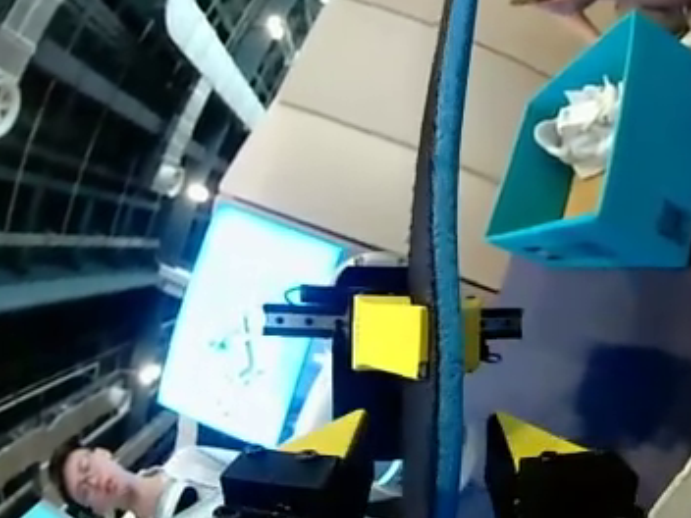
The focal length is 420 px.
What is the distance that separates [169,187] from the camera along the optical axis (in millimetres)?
5770

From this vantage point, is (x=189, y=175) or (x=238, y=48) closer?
(x=238, y=48)

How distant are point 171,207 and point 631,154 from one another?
6.841 m

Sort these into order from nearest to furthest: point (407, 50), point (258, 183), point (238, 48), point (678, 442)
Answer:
point (678, 442) → point (258, 183) → point (407, 50) → point (238, 48)

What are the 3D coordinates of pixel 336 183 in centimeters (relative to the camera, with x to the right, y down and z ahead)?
(-5.1, -38.7, 211.2)

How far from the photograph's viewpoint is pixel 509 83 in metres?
2.200

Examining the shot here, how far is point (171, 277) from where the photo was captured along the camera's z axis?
626.2 centimetres

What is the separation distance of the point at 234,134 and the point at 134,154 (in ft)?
5.827

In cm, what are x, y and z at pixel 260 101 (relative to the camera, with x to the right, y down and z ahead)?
(-144.5, -248.6, 620.5)

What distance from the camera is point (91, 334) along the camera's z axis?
17.544 feet

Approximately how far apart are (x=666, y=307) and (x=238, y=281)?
1744 mm

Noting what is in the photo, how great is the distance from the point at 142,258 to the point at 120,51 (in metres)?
3.171

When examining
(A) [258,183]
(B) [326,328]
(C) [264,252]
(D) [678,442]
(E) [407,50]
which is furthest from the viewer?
(E) [407,50]

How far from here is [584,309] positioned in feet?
1.768

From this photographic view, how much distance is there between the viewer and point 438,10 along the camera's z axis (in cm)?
216.0

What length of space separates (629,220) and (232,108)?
6334mm

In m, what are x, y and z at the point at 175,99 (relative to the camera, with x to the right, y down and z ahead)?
(-2.613, -2.312, 5.467)

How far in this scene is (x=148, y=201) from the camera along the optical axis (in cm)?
600.6

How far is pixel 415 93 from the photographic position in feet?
7.305

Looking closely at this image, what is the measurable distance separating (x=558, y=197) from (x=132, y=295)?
21.650 feet

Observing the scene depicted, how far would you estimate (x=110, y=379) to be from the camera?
5.862m

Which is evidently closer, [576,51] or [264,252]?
[264,252]
